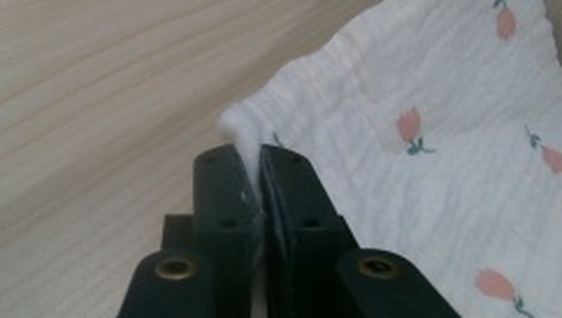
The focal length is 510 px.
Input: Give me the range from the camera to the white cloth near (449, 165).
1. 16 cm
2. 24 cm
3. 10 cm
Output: 2. 24 cm
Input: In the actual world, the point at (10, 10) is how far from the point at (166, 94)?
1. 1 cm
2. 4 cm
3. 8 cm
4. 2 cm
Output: 3. 8 cm
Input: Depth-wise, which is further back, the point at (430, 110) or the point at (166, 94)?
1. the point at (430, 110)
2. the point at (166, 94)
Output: 1. the point at (430, 110)
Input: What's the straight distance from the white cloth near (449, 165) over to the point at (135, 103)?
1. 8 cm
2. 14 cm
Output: 2. 14 cm
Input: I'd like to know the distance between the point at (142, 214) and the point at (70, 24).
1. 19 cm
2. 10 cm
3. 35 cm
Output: 2. 10 cm
